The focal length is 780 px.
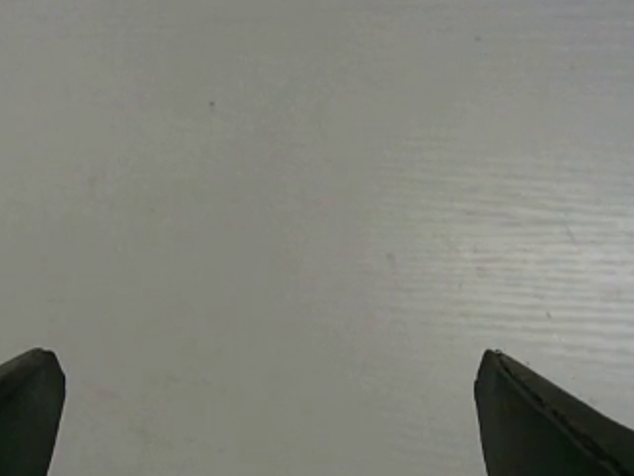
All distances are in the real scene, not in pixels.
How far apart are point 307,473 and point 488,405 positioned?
15.1cm

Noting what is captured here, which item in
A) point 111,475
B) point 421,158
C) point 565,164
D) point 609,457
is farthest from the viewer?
point 111,475

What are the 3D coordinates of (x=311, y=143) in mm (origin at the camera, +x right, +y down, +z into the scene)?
(-3, -38, 315)

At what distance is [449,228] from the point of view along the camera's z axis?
280 mm

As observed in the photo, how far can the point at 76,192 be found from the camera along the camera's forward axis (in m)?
0.366

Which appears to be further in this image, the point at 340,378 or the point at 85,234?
the point at 85,234

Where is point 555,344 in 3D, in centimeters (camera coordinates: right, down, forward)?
(7.8, 3.5, 25.3)

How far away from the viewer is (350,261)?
0.293m

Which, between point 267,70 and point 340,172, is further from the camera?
point 267,70

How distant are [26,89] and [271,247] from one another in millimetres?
178

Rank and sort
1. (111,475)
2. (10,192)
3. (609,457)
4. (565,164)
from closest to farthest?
(609,457), (565,164), (111,475), (10,192)

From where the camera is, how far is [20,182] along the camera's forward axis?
1.263 ft

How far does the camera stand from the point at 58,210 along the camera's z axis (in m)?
0.369

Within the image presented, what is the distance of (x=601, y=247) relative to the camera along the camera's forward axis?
0.255m

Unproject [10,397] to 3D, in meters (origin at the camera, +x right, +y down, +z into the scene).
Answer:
(-0.049, 0.026, 0.121)

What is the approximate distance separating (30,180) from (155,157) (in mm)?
77

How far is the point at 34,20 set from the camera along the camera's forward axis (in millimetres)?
410

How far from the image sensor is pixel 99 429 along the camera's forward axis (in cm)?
32.6

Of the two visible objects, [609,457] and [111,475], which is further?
[111,475]

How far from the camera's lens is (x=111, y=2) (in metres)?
0.387

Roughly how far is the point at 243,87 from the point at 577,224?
153mm

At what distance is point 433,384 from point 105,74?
8.72 inches

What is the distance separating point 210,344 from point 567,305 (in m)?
0.140
